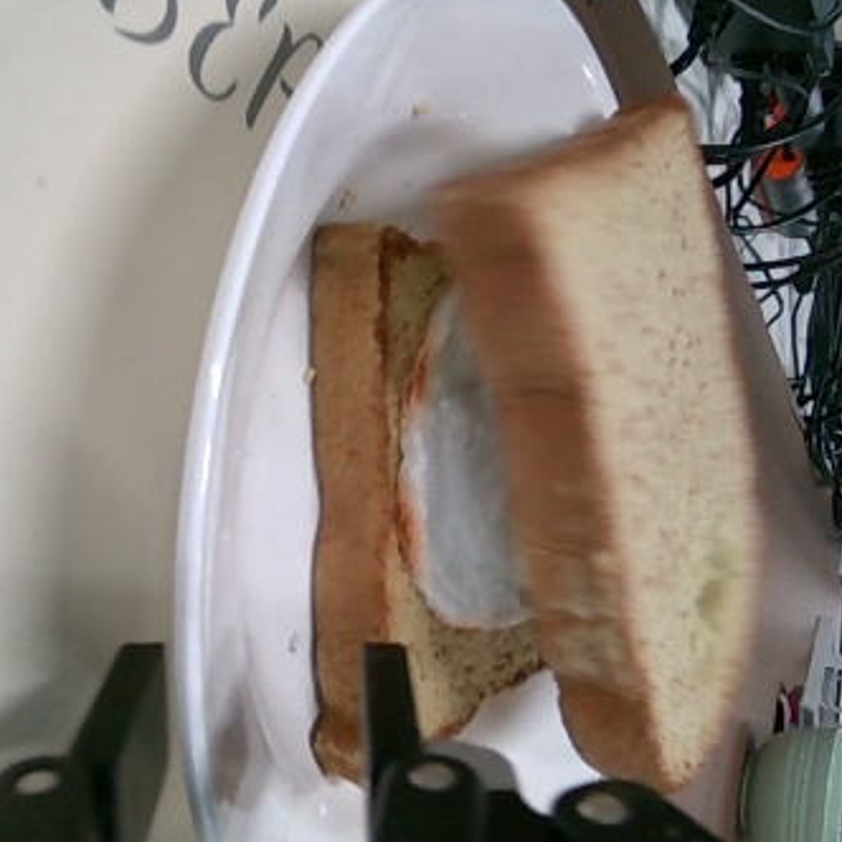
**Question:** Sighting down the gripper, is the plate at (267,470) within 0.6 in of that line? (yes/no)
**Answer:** no

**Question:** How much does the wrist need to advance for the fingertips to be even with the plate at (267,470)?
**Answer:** 31 mm

